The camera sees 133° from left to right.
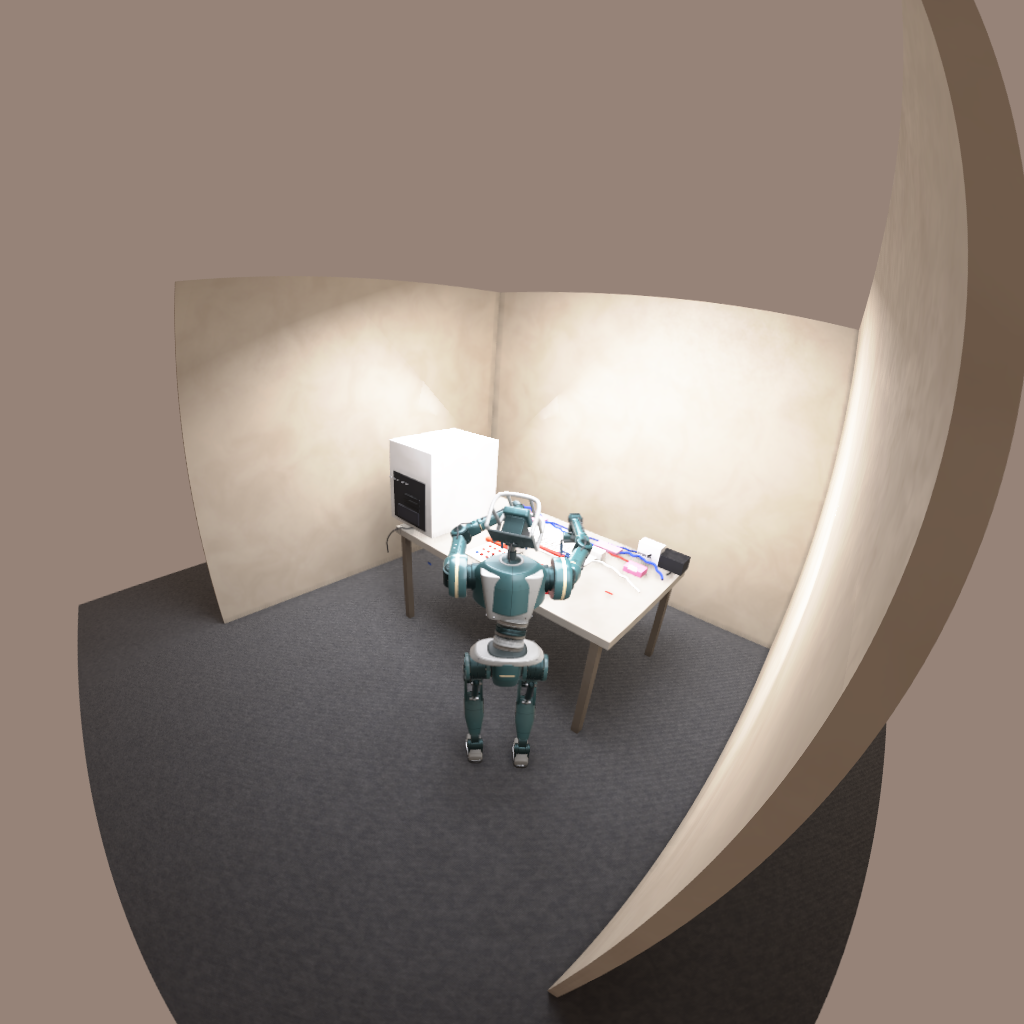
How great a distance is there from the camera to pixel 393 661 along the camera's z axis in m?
2.80

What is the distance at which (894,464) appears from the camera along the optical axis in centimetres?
34.5

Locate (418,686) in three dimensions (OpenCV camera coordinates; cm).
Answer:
(-59.2, 110.6, 261.2)

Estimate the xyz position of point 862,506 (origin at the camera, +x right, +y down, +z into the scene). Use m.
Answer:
(0.538, -0.008, 0.530)

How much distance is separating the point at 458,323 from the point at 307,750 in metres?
3.55

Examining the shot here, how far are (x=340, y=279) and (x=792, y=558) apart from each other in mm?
3921

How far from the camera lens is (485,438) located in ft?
10.21

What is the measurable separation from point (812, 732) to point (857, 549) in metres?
0.29

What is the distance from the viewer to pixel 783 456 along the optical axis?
269.7 centimetres

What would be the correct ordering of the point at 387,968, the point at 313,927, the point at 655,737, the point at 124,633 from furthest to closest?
1. the point at 124,633
2. the point at 655,737
3. the point at 313,927
4. the point at 387,968

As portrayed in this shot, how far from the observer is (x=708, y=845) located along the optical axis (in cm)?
47.9

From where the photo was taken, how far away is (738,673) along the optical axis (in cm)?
280.8

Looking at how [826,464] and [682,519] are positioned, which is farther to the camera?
[682,519]

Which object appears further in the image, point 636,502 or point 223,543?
point 636,502

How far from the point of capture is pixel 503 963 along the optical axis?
109.4cm

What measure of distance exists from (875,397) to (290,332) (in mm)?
3204

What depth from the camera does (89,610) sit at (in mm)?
2597

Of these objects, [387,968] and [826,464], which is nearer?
[387,968]

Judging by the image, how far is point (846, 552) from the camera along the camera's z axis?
56.8 centimetres

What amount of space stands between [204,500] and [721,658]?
3923mm

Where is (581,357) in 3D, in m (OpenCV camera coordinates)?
(0.596, -1.326, 3.608)

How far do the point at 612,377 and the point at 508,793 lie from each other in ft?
10.12

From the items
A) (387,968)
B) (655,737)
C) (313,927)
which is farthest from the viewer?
(655,737)
